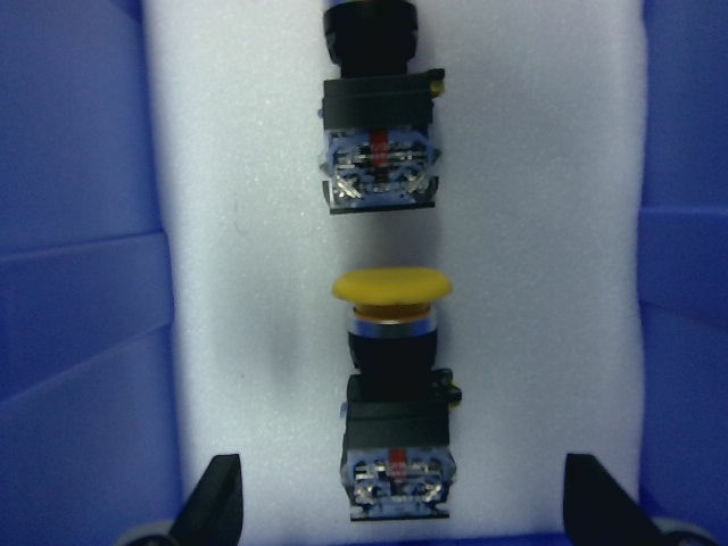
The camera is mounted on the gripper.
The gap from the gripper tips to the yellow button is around 54 mm.
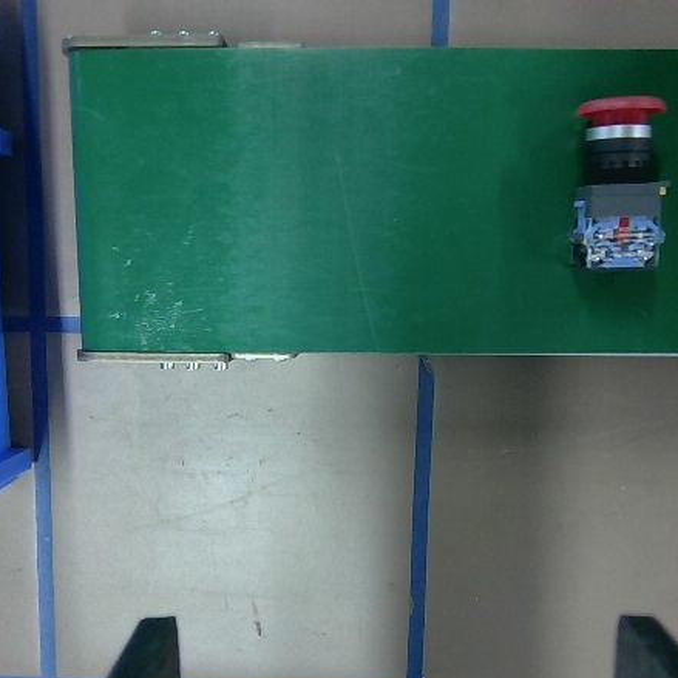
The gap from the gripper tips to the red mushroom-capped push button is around 288 mm.
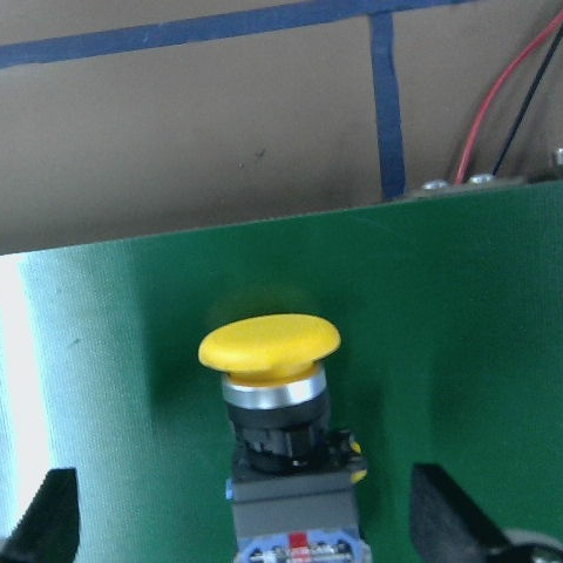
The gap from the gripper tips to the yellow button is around 41 mm.
